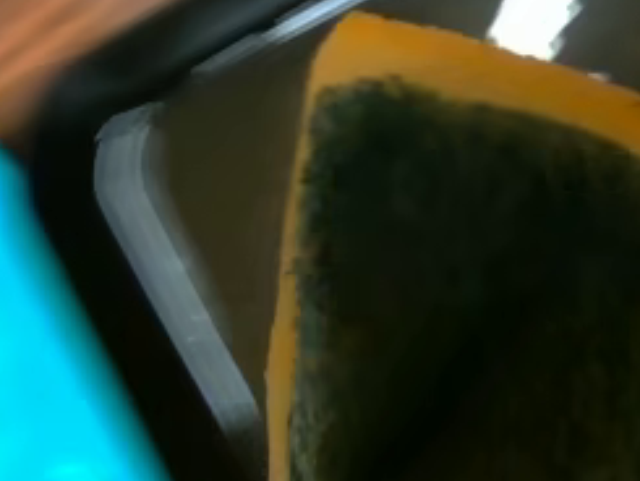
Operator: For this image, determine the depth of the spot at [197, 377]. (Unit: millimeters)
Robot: 217
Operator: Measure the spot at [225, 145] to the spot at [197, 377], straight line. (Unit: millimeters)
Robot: 59
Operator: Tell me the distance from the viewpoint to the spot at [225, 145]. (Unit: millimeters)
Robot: 211
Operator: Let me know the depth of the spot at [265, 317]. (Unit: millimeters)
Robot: 212
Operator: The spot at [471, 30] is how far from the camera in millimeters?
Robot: 192
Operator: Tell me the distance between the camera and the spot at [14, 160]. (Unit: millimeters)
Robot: 228
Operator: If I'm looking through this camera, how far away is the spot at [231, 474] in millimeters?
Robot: 215
